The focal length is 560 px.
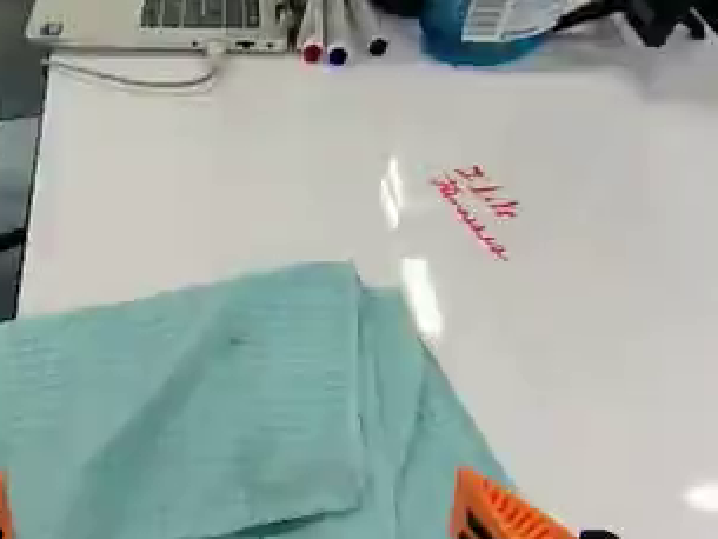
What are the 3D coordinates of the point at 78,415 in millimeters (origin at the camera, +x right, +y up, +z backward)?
(-138, -71, -254)

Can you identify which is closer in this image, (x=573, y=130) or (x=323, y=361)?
(x=323, y=361)

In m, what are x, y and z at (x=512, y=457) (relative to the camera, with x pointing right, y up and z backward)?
(0.079, -0.100, -0.311)

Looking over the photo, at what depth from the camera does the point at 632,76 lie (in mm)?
568

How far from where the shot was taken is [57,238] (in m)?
0.348

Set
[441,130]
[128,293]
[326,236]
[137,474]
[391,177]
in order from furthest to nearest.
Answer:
1. [441,130]
2. [391,177]
3. [326,236]
4. [128,293]
5. [137,474]

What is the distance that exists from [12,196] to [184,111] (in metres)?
1.209

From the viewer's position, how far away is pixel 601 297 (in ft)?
1.300

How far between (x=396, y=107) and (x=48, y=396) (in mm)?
353

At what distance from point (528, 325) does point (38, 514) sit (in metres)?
0.294

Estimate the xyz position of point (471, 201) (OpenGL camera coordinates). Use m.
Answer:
(0.075, 0.045, -0.436)

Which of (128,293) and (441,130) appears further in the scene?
(441,130)

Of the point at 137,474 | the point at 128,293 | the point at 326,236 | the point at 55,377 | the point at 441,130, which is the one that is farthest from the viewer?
the point at 441,130

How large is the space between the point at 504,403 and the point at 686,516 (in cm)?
9.9

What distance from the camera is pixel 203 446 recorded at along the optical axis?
0.855 feet

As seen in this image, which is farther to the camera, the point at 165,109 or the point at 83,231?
the point at 165,109

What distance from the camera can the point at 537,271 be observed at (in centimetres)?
40.2

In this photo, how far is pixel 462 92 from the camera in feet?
1.703

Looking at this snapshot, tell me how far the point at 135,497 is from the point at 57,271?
0.545 feet

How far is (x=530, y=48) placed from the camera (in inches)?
21.89

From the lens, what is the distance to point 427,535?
10.53 inches

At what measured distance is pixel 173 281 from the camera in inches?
13.49

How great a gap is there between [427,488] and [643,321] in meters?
0.189
